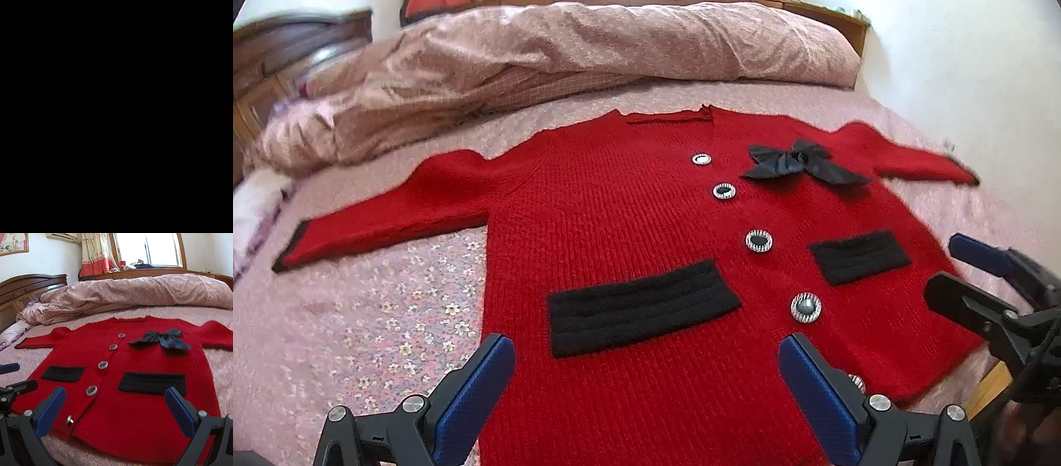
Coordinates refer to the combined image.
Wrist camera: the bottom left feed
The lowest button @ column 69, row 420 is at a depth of 5.8 in.
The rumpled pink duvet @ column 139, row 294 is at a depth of 22.2 in.
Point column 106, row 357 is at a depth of 11.0 in.
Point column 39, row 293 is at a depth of 52.5 in.
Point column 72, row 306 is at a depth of 25.4 in.
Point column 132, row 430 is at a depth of 5.3 in.
